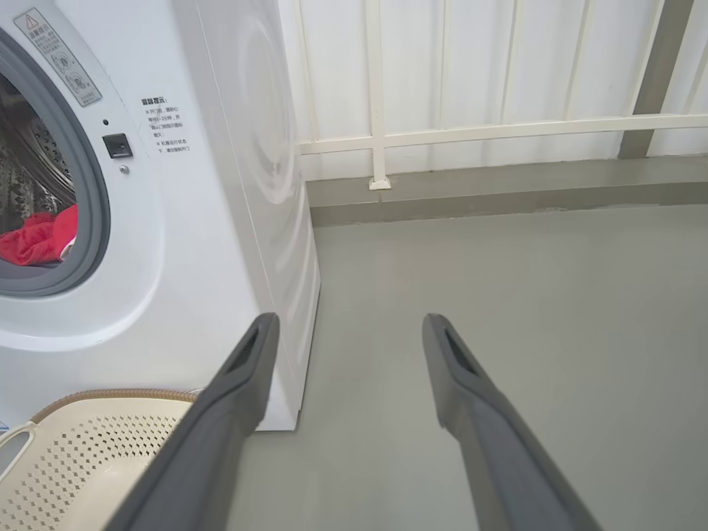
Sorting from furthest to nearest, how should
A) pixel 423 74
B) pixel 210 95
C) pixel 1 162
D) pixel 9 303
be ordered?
1. pixel 423 74
2. pixel 1 162
3. pixel 9 303
4. pixel 210 95

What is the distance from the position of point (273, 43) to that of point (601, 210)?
3.236 feet

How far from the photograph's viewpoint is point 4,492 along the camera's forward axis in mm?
412

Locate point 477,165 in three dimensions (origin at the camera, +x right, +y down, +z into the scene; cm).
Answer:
(42.0, -34.1, 125.2)

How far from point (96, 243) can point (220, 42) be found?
25.2cm

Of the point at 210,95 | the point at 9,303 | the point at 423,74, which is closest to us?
the point at 210,95

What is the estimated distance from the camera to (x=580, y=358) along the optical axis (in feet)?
2.080

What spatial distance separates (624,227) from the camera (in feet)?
3.143

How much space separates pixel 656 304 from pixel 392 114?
0.826 meters

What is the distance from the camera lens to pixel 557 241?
0.939 metres

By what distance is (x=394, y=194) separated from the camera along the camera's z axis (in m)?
1.120

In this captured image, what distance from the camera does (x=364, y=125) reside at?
3.674ft

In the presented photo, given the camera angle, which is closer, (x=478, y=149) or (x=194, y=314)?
(x=194, y=314)

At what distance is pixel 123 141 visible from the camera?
323 millimetres

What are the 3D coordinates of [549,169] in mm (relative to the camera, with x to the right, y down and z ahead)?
(623, -308, 1177)

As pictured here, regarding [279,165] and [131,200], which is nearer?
[131,200]

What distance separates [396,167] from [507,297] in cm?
64.1

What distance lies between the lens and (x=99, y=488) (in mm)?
511

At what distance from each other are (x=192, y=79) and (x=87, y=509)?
59.7cm

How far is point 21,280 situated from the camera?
16.63 inches

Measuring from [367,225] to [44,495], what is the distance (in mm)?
914

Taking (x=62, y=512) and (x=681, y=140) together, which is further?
(x=681, y=140)

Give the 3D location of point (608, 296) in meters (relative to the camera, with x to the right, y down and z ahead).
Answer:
(0.517, 0.064, 0.751)
